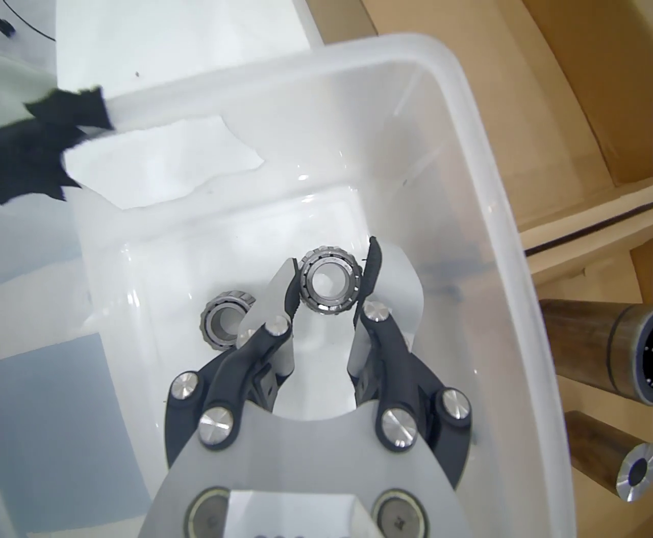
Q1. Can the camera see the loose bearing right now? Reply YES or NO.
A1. YES.

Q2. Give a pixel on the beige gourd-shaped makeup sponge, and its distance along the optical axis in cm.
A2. Not found.

